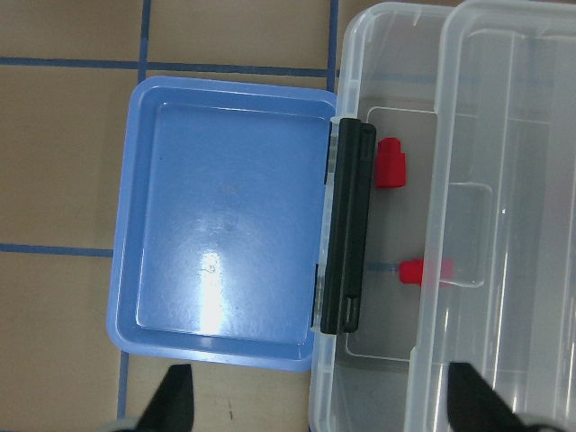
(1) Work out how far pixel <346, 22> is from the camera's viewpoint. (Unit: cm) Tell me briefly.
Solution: Measured from the camera, pixel <346, 22> is 53.0 cm away.
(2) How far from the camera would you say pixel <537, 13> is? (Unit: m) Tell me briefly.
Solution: Measured from the camera, pixel <537, 13> is 0.338 m away.
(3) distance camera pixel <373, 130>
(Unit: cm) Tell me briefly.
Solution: Along the camera's viewing axis, pixel <373, 130> is 35.9 cm out.
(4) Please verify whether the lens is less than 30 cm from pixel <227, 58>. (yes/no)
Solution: no
